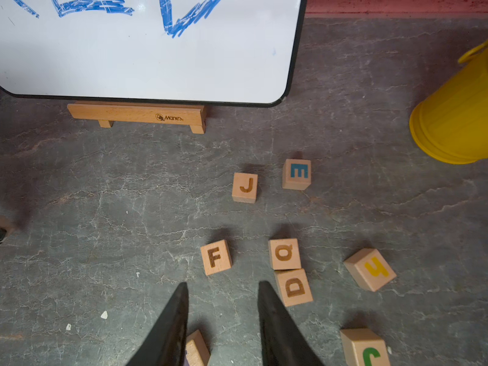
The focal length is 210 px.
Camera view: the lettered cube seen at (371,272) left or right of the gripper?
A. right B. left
A
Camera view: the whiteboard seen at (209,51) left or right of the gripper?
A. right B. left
B
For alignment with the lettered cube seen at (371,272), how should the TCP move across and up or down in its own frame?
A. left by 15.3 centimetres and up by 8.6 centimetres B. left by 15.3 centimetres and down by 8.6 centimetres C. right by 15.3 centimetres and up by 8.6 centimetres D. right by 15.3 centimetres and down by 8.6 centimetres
D
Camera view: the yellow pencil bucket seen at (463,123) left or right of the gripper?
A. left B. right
B
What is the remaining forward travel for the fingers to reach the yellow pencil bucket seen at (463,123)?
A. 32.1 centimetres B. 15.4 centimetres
B
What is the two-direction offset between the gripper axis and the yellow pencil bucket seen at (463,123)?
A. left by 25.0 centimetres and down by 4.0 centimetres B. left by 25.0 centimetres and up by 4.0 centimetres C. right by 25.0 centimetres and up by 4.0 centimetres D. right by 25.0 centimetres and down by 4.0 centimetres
C
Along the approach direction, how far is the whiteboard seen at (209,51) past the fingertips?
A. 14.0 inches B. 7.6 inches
B
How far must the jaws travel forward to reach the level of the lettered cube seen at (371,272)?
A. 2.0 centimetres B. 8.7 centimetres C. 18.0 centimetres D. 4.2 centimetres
B
